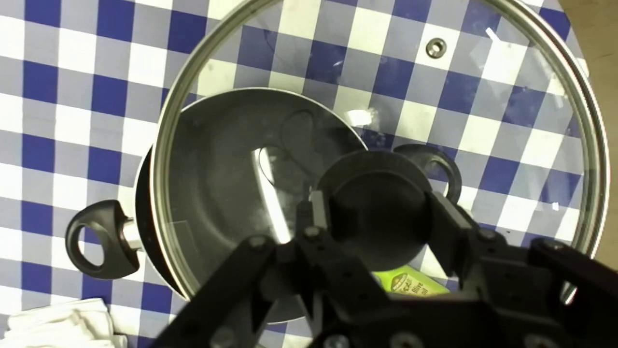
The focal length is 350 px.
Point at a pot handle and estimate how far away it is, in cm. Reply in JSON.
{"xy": [102, 216], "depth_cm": 34.4}
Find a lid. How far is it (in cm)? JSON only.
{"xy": [426, 69], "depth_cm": 41.2}
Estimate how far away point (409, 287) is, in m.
0.439
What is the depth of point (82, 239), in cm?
46.4
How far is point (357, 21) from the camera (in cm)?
39.8
